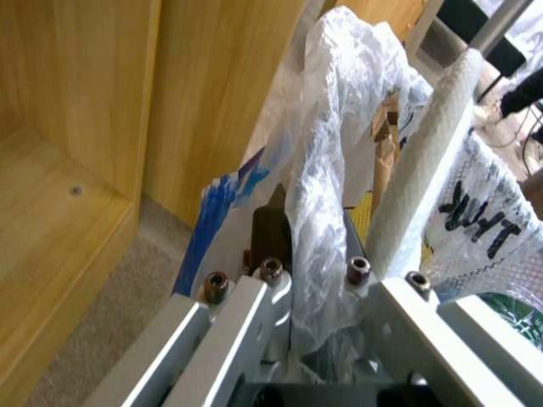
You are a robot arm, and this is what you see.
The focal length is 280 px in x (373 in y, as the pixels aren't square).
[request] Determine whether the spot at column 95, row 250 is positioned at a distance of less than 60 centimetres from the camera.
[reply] yep
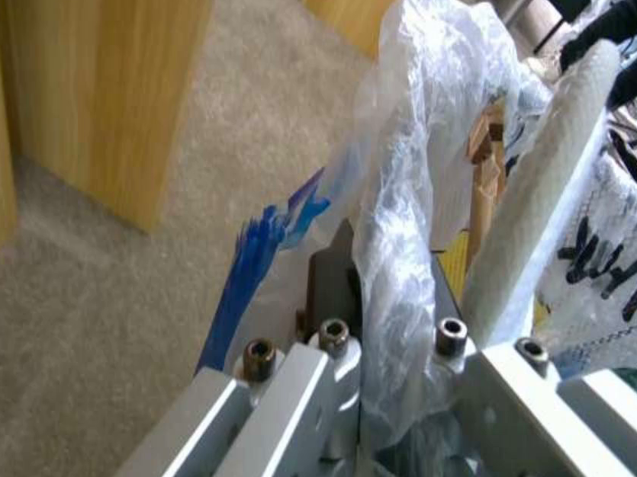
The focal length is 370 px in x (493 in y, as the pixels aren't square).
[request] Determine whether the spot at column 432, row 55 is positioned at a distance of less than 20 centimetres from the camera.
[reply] yep
